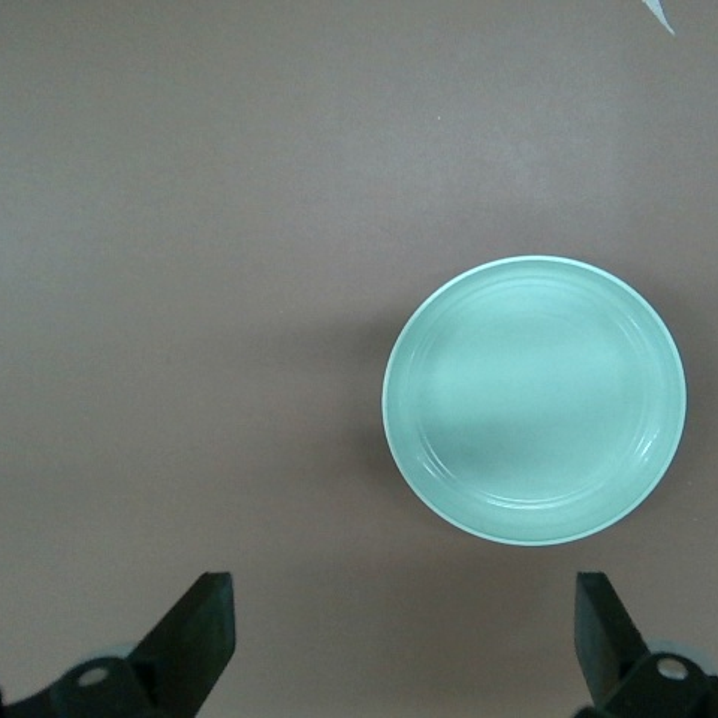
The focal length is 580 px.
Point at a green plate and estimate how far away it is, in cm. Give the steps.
Pixel: (536, 398)
Endpoints: (382, 400), (685, 400)
Size in the image = 685 - 382 = 303 px
Actual size ≈ 19.7 cm
Depth = focal length × actual size / size in the image = 580 × 19.7 / 303 = 37.7 cm
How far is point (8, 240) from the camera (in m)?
0.404
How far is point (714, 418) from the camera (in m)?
0.401
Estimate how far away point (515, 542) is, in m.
0.399
